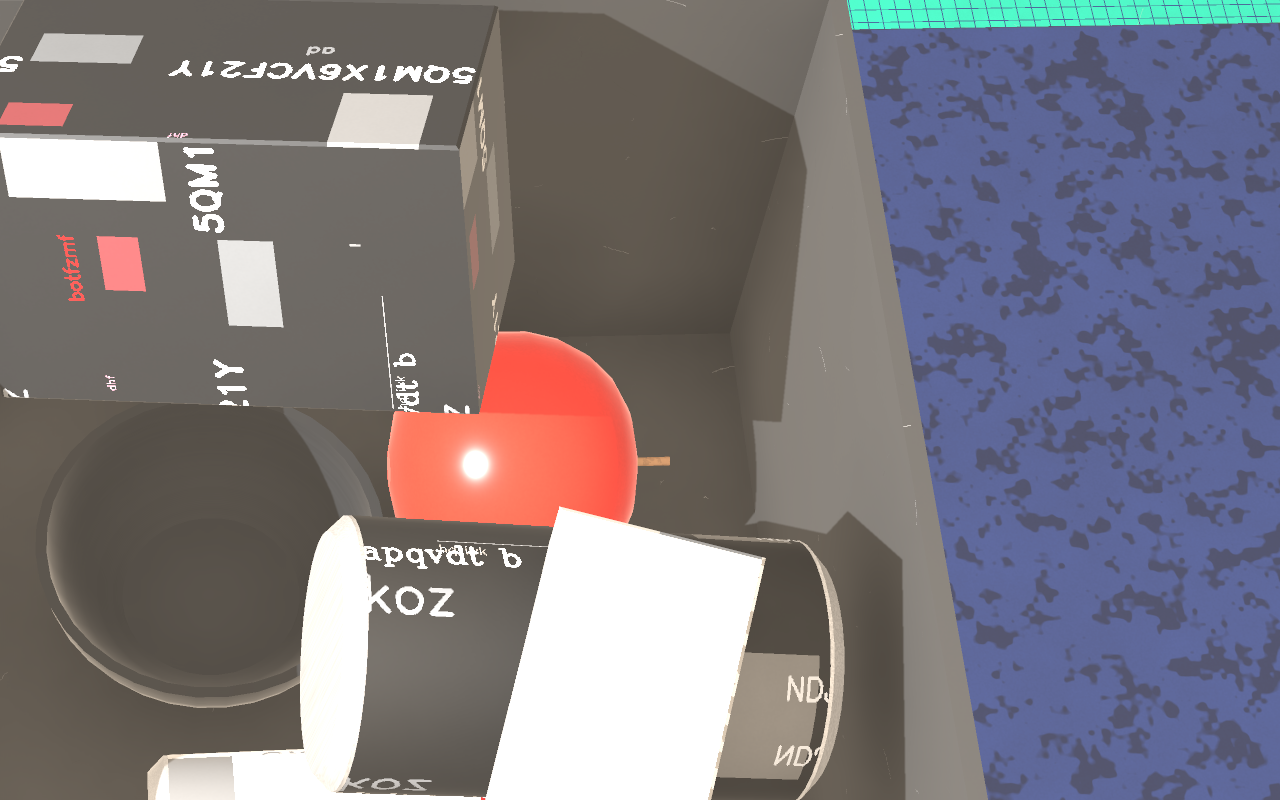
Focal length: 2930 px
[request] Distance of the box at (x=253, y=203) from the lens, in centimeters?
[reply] 68.5 cm
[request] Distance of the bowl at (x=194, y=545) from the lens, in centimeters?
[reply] 84.5 cm
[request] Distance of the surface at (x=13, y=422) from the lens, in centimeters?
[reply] 86.2 cm
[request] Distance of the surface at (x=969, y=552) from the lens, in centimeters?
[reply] 88.6 cm
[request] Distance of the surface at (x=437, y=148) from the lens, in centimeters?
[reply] 67.2 cm
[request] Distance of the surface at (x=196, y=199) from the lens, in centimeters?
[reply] 68.6 cm
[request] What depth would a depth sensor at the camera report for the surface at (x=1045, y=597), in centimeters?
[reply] 88.1 cm
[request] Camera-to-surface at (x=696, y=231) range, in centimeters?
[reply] 85.9 cm
